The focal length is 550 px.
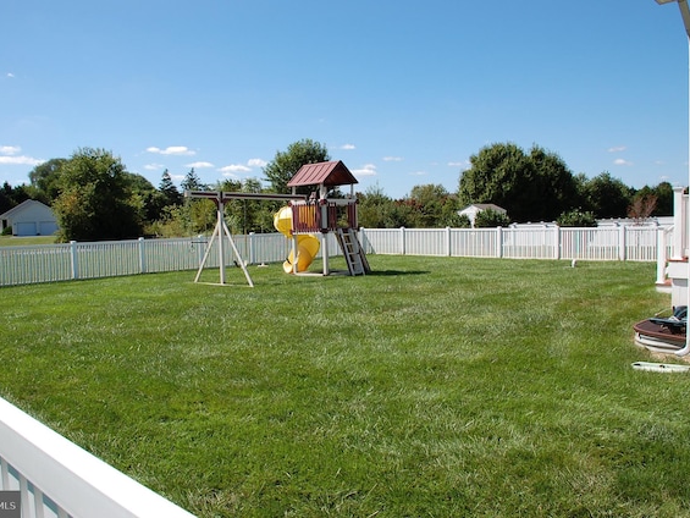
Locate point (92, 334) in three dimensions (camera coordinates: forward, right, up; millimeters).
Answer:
(6842, -3180, -944)

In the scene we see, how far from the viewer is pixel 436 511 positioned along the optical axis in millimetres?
2666

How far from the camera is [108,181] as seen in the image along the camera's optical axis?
27994mm

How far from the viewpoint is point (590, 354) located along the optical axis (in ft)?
18.2

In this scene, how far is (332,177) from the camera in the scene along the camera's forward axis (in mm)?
14770

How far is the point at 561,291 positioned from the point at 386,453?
7.97m

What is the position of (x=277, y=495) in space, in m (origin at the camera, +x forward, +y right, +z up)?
(2.82, -0.35, -1.21)

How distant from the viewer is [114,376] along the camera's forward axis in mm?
4923

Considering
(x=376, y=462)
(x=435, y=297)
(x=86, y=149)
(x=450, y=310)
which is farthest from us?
(x=86, y=149)

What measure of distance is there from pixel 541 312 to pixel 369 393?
4516mm

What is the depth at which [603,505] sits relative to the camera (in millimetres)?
2716

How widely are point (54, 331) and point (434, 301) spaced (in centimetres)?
572

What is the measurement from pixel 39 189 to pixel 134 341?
3059 inches

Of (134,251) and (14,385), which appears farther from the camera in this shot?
(134,251)

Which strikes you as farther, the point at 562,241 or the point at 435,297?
the point at 562,241

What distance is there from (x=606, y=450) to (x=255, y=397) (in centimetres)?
246

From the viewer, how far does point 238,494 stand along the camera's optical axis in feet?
9.32

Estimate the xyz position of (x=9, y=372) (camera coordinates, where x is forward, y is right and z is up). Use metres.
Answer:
(5.11, -3.17, -1.07)

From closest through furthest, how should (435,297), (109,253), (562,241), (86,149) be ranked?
(435,297), (109,253), (562,241), (86,149)

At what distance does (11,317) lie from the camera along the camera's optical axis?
825cm

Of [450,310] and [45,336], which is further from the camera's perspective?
[450,310]

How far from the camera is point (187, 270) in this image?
1662 cm

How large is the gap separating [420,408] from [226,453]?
1455 millimetres
